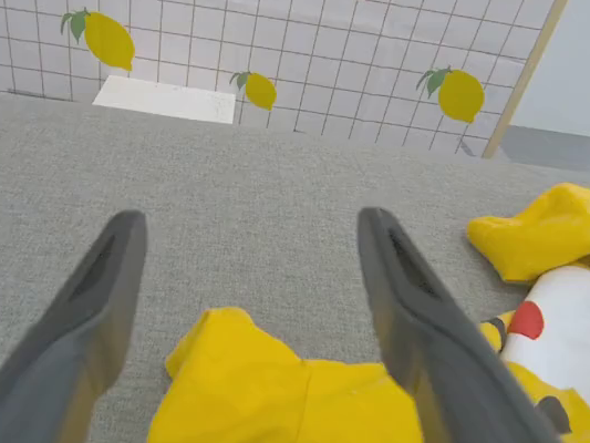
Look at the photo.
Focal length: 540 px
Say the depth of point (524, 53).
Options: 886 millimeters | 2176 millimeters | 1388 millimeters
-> 886 millimeters
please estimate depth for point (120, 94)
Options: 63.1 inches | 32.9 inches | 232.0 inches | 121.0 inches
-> 32.9 inches
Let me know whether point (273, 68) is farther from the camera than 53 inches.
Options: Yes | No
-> No
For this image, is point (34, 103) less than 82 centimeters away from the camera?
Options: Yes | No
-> Yes
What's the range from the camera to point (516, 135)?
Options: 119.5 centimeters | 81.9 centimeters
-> 119.5 centimeters
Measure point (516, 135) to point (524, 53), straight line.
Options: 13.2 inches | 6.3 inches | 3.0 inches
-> 13.2 inches
